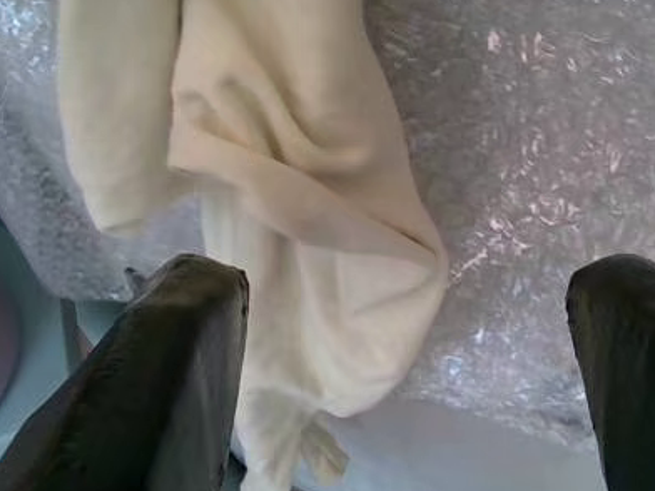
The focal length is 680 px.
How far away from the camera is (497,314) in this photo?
20.2cm

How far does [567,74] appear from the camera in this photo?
0.487ft

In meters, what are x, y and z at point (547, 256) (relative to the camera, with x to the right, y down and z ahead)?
(0.061, 0.003, 0.183)

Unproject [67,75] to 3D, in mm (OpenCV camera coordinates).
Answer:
(-60, -39, 157)

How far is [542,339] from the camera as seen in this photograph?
20.3cm

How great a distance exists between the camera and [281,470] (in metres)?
0.323

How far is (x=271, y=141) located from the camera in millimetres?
150

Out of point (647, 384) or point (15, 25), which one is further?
point (15, 25)

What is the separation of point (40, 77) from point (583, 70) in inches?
7.56

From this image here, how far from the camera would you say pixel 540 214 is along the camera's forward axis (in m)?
0.175

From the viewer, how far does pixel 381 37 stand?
0.516 feet

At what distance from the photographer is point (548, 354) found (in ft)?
0.676

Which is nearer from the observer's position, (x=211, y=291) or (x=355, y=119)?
(x=211, y=291)

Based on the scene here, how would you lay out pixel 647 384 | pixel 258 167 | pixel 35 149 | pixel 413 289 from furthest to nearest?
pixel 35 149
pixel 413 289
pixel 258 167
pixel 647 384

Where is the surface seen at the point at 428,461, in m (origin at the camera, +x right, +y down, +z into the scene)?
(0.066, 0.141, 0.438)

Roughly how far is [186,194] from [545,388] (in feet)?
0.420

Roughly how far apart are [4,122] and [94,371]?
0.850ft

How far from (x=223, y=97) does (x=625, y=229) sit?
105mm

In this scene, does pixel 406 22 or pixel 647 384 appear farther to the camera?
pixel 406 22

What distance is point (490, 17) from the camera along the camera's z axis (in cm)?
14.5

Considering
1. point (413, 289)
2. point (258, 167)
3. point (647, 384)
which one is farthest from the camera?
point (413, 289)

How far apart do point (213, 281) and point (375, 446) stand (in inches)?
15.79

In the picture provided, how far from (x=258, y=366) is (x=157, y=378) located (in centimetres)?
19.1
